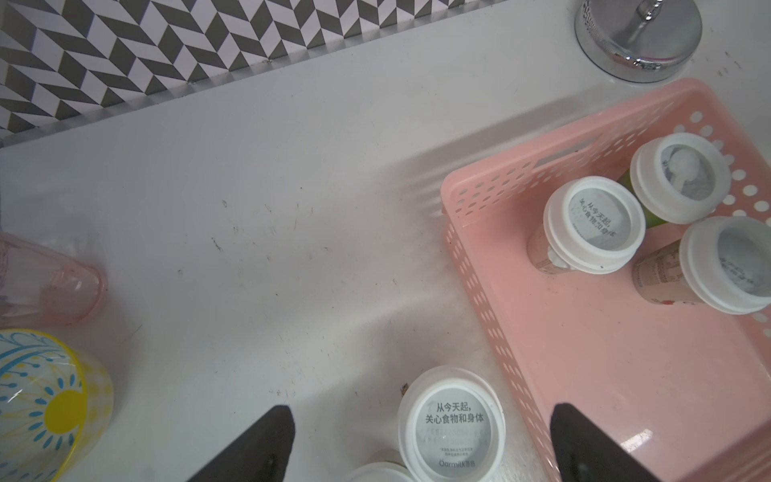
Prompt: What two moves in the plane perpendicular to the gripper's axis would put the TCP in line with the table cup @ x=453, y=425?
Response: right by 3.3 cm, down by 8.6 cm

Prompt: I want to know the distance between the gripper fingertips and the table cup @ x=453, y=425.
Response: ~10.3 cm

